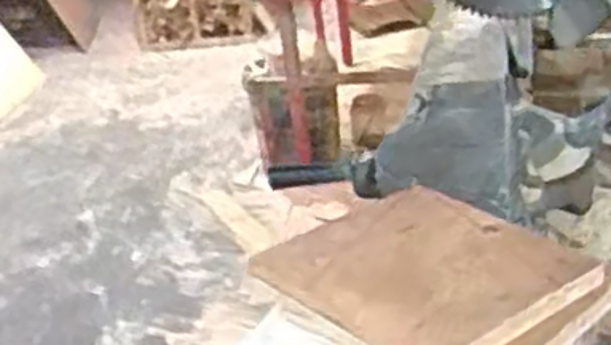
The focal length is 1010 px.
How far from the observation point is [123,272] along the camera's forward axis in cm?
247.4

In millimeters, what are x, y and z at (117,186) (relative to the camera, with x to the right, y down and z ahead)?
(-533, 38, 2918)

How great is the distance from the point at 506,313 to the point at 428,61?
3.063ft

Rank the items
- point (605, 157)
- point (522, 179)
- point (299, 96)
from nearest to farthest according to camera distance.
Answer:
point (522, 179), point (605, 157), point (299, 96)

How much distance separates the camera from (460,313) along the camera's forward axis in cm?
60.8

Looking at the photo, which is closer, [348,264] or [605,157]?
[348,264]

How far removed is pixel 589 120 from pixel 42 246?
1.885 metres

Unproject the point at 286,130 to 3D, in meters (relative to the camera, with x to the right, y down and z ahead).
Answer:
(-0.049, -0.109, 2.616)

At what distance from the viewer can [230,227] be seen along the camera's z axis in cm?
253.9

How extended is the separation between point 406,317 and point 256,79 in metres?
2.063

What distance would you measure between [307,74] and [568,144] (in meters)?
1.589

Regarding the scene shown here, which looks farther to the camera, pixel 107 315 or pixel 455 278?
pixel 107 315

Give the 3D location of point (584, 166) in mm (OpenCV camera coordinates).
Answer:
(278, -5, 993)

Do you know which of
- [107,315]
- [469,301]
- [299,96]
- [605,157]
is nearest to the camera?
[469,301]

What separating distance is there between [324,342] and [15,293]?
1.932 m

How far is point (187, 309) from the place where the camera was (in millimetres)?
2291

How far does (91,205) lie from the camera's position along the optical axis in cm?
278.5

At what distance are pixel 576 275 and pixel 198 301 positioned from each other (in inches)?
68.50

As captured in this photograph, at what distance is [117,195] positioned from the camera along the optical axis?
2854mm

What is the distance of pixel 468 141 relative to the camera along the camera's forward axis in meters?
1.059

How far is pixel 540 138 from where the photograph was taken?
1.024 m

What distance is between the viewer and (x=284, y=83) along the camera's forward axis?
255.0 centimetres

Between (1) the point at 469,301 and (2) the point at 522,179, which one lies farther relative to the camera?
(2) the point at 522,179
